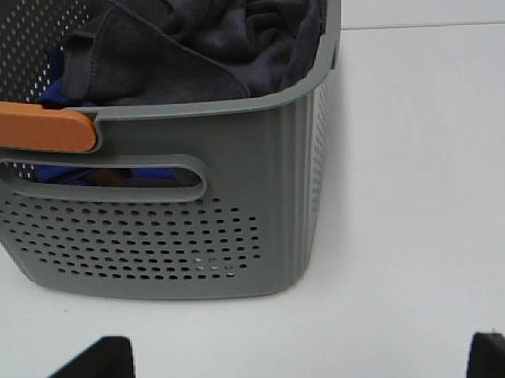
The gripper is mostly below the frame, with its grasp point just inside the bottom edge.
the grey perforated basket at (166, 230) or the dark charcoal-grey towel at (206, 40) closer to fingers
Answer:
grey perforated basket
